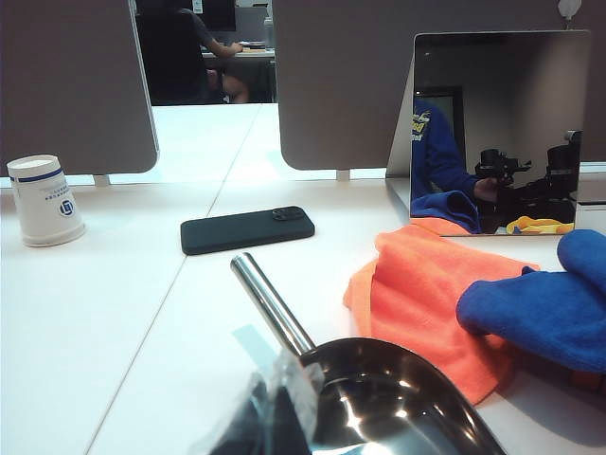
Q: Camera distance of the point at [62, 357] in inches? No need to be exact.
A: Estimated at 14 inches.
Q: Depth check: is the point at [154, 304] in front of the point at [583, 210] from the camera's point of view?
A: Yep
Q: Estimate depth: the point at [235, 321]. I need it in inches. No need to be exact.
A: The depth is 15 inches.
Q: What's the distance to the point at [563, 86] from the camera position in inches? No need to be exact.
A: 19 inches, roughly.
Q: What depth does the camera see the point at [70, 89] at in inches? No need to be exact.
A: Close to 25 inches.
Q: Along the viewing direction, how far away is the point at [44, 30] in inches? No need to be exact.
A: Around 24 inches.
